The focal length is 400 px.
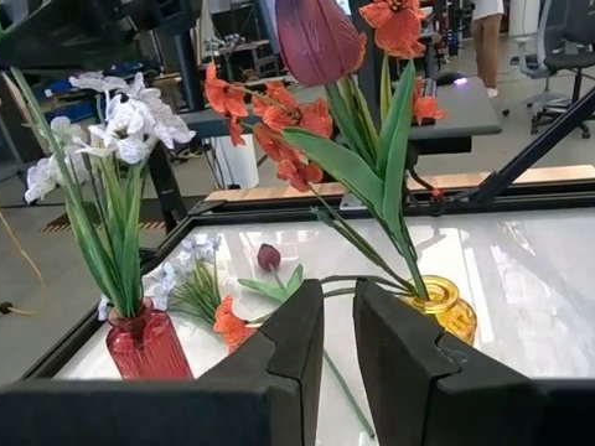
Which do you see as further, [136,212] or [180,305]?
[180,305]

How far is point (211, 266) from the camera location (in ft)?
1.908

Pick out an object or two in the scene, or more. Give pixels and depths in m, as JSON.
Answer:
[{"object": "small white blossom spray", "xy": [127, 124], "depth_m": 0.248}, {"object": "dark red tulip", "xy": [320, 39], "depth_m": 0.169}]

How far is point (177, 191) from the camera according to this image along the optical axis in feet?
8.462

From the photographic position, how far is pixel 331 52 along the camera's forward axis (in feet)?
0.568

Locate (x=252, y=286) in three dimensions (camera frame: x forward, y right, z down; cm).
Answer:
(52.6, -5.9, 8.3)

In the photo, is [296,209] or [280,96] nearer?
[280,96]

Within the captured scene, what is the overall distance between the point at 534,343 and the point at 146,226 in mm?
2821

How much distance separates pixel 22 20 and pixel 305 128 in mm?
189

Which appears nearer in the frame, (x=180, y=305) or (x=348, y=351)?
(x=348, y=351)

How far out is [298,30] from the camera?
169mm

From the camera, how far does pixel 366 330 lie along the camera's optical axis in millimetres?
89

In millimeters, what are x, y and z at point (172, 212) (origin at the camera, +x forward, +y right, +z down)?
(2595, -803, -68)

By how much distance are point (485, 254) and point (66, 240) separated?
3.052 m

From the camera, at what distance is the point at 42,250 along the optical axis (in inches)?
110.77

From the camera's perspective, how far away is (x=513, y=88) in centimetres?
414.9

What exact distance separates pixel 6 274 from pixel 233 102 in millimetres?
2997

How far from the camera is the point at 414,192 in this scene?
2.255ft
